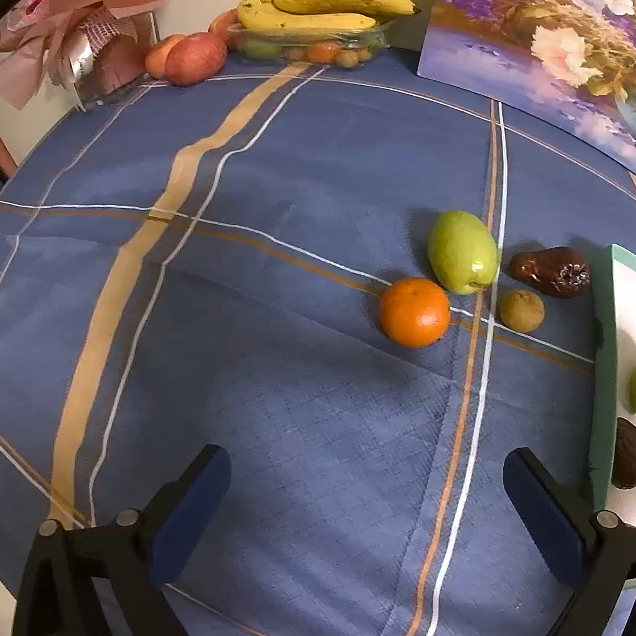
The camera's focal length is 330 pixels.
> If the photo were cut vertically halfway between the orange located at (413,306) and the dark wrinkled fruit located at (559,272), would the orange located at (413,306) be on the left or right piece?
left
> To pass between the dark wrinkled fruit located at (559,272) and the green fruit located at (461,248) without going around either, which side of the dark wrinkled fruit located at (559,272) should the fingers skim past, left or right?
left
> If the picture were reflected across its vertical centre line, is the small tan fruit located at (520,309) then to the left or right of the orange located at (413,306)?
left
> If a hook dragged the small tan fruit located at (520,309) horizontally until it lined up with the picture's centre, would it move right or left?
left
